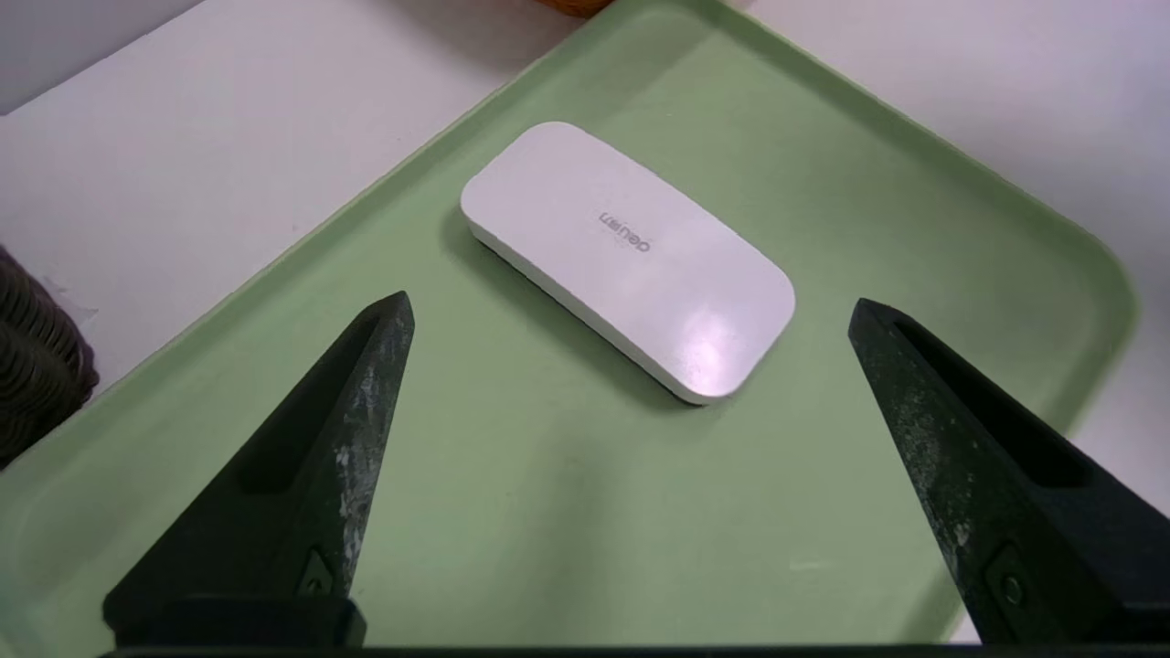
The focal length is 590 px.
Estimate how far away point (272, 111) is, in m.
0.28
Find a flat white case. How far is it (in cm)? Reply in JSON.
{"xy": [626, 260], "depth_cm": 21.1}
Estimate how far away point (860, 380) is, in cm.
22.9
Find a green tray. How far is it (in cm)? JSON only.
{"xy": [914, 165], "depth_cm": 27.0}
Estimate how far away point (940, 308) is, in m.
0.24
